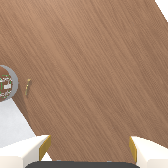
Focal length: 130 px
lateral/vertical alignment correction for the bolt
Left: 0.110 m, then up: 0.049 m.
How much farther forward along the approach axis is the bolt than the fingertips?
Around 0.076 m.
